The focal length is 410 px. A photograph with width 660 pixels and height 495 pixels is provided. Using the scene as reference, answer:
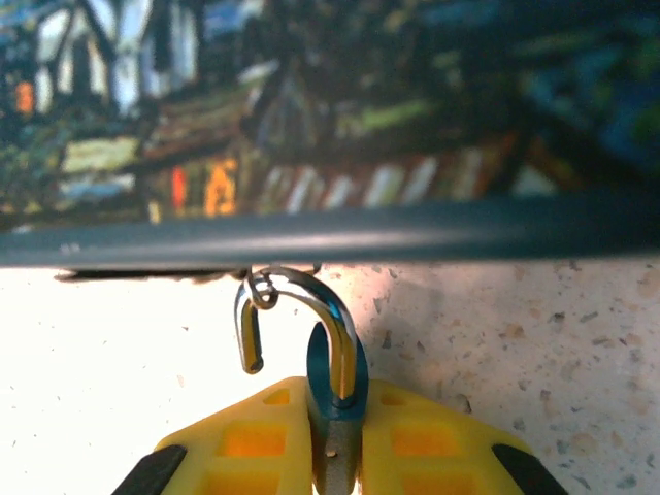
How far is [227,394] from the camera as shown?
0.384 feet

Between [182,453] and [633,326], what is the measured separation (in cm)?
8.4

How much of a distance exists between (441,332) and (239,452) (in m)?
0.049

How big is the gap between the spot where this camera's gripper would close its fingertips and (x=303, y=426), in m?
0.025

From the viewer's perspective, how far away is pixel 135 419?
13.3cm

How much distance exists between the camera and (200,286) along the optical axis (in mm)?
123

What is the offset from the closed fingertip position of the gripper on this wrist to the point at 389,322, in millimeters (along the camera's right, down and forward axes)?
(13, -18, 4)

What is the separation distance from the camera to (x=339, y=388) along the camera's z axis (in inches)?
2.76

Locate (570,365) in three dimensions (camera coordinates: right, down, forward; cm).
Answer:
(4.8, 2.3, 8.1)

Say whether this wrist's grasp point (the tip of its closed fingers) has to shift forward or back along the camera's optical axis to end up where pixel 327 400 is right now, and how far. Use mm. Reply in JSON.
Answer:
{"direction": "back", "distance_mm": 22}

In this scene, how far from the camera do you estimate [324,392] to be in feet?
0.234

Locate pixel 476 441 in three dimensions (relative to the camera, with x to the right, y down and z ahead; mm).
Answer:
(23, 30, 64)

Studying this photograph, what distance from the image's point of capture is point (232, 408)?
0.076 meters

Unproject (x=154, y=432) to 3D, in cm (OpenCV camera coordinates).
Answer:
(-5.7, 5.8, 12.9)

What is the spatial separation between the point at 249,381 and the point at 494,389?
65 mm

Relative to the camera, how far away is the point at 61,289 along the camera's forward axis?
6.02 inches

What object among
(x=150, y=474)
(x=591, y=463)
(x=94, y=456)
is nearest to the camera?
(x=150, y=474)

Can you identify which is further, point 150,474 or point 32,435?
point 32,435

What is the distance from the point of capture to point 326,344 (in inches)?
3.00

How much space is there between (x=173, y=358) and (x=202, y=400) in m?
0.017

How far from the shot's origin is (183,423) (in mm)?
124

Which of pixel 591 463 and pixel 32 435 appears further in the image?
pixel 32 435

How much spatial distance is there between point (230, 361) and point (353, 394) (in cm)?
5.7

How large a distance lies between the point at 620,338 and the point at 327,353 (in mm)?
57

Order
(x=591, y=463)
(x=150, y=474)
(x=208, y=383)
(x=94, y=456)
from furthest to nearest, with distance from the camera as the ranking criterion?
1. (x=94, y=456)
2. (x=208, y=383)
3. (x=591, y=463)
4. (x=150, y=474)

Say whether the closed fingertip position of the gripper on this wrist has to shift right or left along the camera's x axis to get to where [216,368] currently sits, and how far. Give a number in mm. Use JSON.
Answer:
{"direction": "left", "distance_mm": 36}
